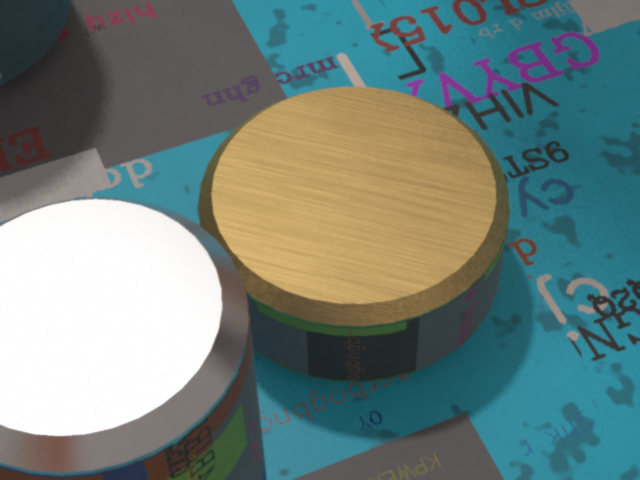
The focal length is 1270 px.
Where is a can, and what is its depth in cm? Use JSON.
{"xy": [358, 230], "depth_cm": 33.6}
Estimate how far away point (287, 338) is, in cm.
33.3
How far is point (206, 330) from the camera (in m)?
0.198
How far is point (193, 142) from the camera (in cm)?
40.4
